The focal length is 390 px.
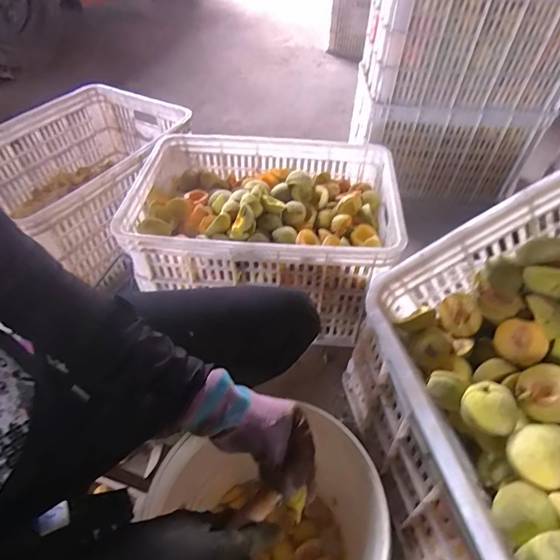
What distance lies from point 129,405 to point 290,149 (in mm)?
716

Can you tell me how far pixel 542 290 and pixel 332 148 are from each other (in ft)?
1.960

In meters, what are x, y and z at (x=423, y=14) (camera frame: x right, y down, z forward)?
(0.350, -0.646, 0.957)

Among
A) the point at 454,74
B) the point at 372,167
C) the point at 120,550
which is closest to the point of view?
the point at 120,550

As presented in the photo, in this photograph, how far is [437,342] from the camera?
481mm

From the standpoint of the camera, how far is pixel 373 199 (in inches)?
33.90

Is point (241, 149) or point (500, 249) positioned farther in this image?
point (241, 149)

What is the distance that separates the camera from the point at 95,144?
1.205 meters

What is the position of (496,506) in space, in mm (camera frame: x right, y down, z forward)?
(195, 204, 355)

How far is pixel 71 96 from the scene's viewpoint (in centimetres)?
110.1

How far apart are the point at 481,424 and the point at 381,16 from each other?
107.6 centimetres

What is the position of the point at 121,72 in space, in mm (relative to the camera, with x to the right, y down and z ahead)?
(-880, -1152, 2184)

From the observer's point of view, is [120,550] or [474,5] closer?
[120,550]

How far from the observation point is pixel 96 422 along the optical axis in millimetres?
375

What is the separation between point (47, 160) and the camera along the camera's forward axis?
3.523 feet

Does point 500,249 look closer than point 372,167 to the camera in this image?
Yes

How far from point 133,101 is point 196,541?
110.3 cm

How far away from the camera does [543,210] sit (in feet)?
1.512

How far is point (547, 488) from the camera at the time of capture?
343mm

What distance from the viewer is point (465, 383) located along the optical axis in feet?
1.405

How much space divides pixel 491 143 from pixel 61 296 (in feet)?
4.187

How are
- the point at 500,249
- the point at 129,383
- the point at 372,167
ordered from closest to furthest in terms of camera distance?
the point at 129,383 → the point at 500,249 → the point at 372,167

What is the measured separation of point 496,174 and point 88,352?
131.4cm
